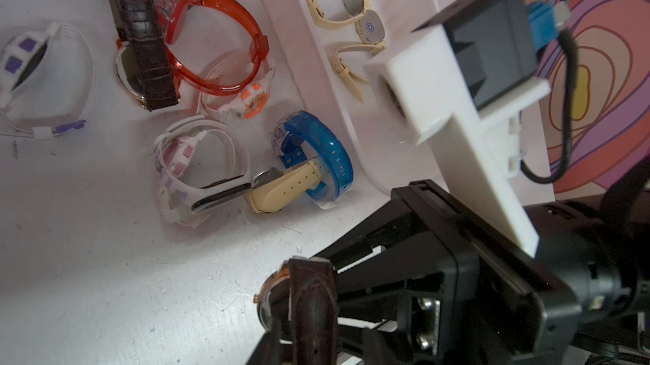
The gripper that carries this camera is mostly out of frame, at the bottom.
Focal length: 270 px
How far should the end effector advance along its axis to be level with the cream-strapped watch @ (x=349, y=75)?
I'd say 9.7 in.
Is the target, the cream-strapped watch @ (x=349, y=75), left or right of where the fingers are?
My answer: right.
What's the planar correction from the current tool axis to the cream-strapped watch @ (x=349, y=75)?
You'd move 1.3 in to the right and 2.5 in up.
